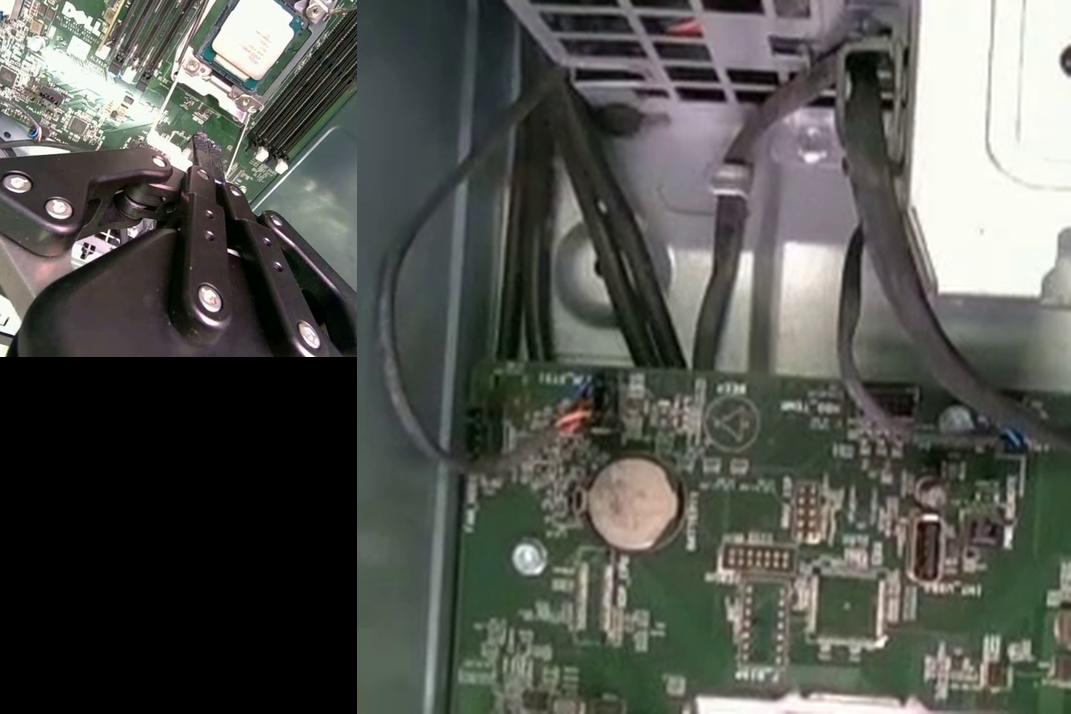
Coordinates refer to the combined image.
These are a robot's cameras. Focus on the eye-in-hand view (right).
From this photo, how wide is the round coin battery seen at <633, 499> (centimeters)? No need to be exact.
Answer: 2 centimeters.
